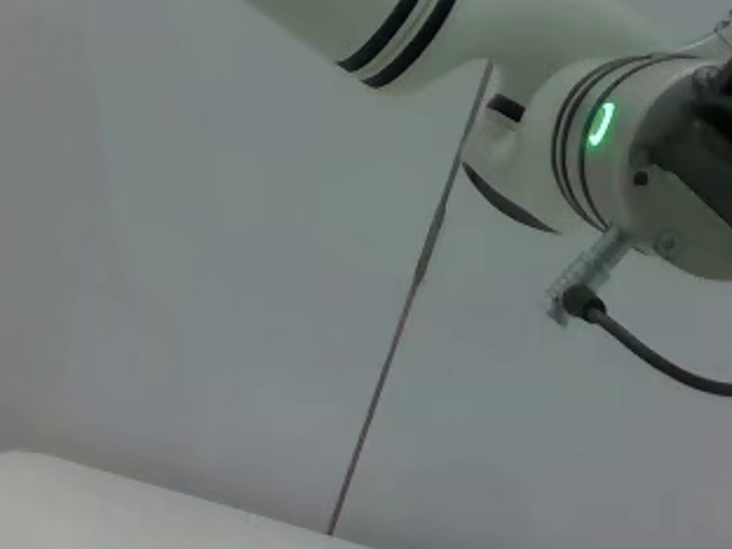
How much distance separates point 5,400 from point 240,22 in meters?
0.233

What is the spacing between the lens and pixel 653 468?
31.16 inches

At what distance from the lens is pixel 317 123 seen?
2.405ft

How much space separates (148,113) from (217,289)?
3.90 inches

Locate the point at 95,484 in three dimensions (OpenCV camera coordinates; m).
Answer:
(-0.137, 0.106, 0.733)

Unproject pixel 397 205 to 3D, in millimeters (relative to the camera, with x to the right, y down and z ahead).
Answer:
(17, -36, 747)

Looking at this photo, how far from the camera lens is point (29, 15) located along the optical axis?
709mm

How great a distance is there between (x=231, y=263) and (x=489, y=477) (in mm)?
185

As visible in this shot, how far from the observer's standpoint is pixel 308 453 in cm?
77.7

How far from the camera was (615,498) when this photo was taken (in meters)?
0.794

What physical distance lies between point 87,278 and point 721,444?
0.357 m

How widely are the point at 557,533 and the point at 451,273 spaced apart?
161mm

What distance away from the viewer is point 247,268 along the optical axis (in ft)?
2.460

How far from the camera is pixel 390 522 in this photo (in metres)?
0.790

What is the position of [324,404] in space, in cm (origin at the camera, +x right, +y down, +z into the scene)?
(-2.2, 7.0, 77.1)

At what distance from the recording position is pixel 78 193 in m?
0.733

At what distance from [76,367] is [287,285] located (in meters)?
0.118

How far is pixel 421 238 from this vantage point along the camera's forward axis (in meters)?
0.751
